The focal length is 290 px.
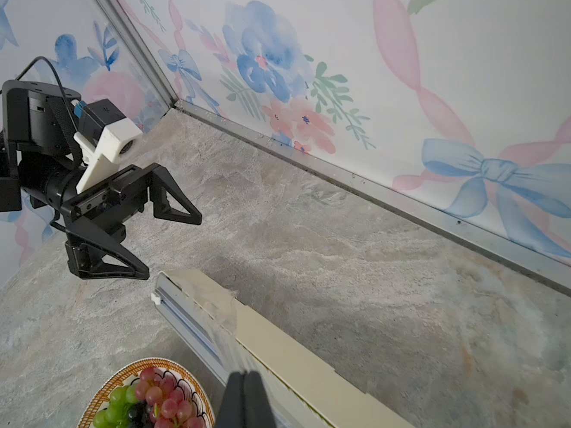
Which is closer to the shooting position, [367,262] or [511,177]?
[511,177]

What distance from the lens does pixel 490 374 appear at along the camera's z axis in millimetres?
306

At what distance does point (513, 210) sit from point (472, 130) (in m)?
0.103

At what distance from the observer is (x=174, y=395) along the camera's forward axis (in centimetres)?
32.2

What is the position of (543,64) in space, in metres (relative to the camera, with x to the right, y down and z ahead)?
(0.184, -0.100, 0.237)

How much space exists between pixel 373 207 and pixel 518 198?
15.1 centimetres

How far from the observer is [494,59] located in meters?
0.252

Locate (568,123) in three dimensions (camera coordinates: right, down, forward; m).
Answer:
(0.216, -0.065, 0.255)

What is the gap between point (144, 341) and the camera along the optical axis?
15.73 inches

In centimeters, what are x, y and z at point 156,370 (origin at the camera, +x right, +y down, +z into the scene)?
(-16.5, 18.6, 34.6)

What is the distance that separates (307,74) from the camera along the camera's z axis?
388mm

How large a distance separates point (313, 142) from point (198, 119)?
30.1 centimetres

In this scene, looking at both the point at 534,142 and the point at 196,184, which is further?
the point at 196,184

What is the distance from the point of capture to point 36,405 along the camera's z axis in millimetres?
392

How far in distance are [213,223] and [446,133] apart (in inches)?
13.33

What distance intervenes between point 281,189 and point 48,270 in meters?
0.497

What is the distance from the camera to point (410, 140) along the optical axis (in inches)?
14.25

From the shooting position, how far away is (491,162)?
318mm

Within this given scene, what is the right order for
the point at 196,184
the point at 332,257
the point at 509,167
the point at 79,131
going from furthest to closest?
1. the point at 196,184
2. the point at 332,257
3. the point at 509,167
4. the point at 79,131

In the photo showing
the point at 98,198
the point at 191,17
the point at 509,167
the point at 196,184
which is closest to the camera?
the point at 98,198

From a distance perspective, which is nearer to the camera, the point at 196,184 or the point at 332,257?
the point at 332,257

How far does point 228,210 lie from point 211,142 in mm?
174

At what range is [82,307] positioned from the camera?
460mm
